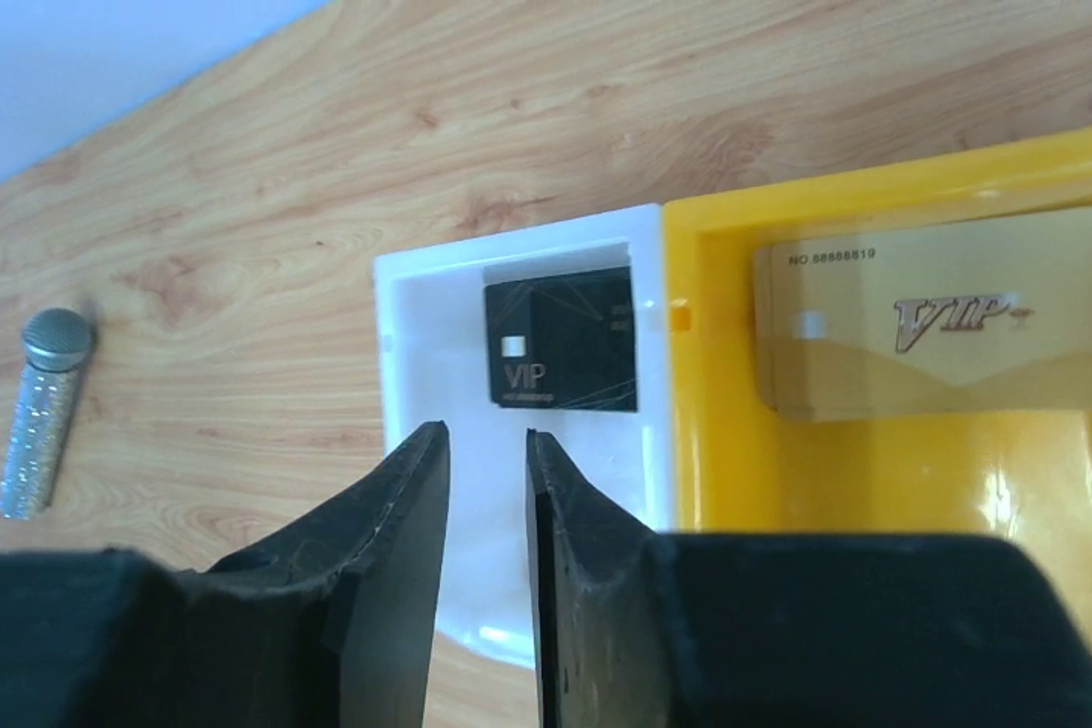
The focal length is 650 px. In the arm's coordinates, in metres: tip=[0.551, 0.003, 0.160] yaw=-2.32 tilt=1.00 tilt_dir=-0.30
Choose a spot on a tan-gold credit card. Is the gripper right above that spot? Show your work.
Tan-gold credit card: pixel (944, 317)
Where the gripper would land: (695, 399)
Error right in the picture ≈ 0.086 m
Error up in the picture ≈ 0.029 m
Picture right, in the arm's axes = (cos(yaw), sin(yaw)) = (cos(-2.32), sin(-2.32)) = (-0.681, -0.732)
Picture up, in the arm's axes = (-sin(yaw), cos(yaw)) = (0.732, -0.681)
Move = error right × picture right + error up × picture up = 0.086 × (-0.681, -0.732) + 0.029 × (0.732, -0.681) = (-0.037, -0.083) m
Target = tip + move = (0.551, 0.003) + (-0.037, -0.083) = (0.514, -0.080) m
Length of the move = √((-0.037)² + (-0.083)²) = 0.091 m
Lined up (within 0.02 m)? 0.091 ≥ 0.02, so no
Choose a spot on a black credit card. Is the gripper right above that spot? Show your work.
Black credit card: pixel (558, 317)
Where the gripper would land: (695, 399)
Error right in the picture ≈ -0.047 m
Error up in the picture ≈ 0.034 m
Picture right, in the arm's axes = (cos(yaw), sin(yaw)) = (cos(-2.32), sin(-2.32)) = (-0.681, -0.732)
Picture up, in the arm's axes = (-sin(yaw), cos(yaw)) = (0.732, -0.681)
Move = error right × picture right + error up × picture up = -0.047 × (-0.681, -0.732) + 0.034 × (0.732, -0.681) = (0.057, 0.011) m
Target = tip + move = (0.551, 0.003) + (0.057, 0.011) = (0.608, 0.014) m
Length of the move = √(0.057² + 0.011²) = 0.058 m
Lined up (within 0.02 m)? 0.058 ≥ 0.02, so no
